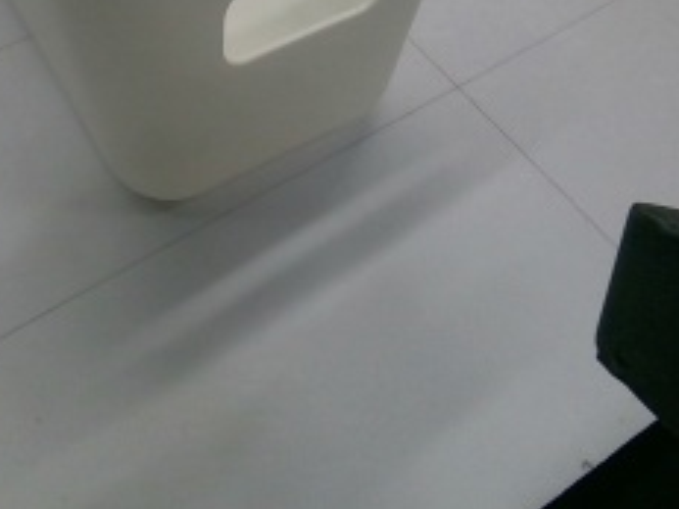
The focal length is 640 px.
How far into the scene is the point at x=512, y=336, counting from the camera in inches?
6.9
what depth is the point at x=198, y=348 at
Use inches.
6.3
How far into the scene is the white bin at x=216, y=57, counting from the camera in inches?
5.1
